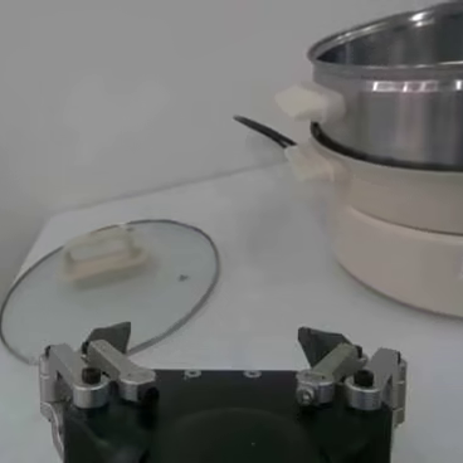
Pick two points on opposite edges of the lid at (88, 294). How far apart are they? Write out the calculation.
Physical span: about 27.5 cm
Endpoints: (0, 312), (218, 270)
Span in the image = sqrt((218 - 0)^2 + (312 - 270)^2) = 222 px
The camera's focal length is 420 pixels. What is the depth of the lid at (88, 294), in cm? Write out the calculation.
Depth = focal length * physical span / span in the image = 420 * 27.5 / 222 = 52.0 cm
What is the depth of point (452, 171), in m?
0.29
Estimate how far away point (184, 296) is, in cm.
45.7
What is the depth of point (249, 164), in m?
0.71
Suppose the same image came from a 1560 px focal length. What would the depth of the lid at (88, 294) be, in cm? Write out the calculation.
Depth = focal length * physical span / span in the image = 1560 * 27.5 / 222 = 193.2 cm
